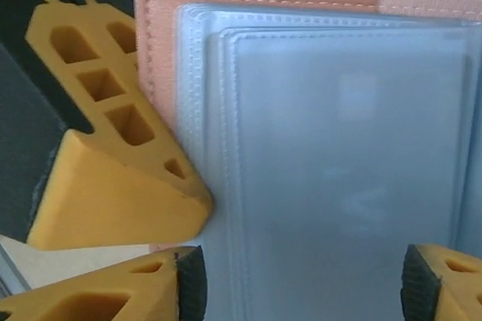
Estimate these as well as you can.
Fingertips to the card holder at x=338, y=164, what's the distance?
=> 0.9 inches
